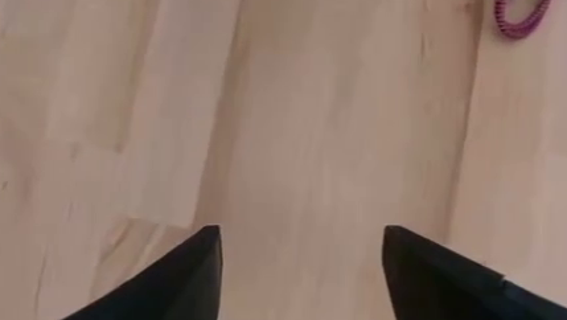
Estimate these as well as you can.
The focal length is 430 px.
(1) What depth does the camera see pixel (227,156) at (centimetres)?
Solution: That's 23.6 centimetres.
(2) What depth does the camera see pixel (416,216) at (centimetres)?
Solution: That's 23.6 centimetres.
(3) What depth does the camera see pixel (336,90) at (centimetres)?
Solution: That's 24.2 centimetres.
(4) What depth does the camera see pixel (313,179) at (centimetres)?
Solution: That's 23.6 centimetres.
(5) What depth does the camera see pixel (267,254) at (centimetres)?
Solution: That's 23.1 centimetres.
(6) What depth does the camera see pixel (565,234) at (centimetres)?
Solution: That's 23.8 centimetres.
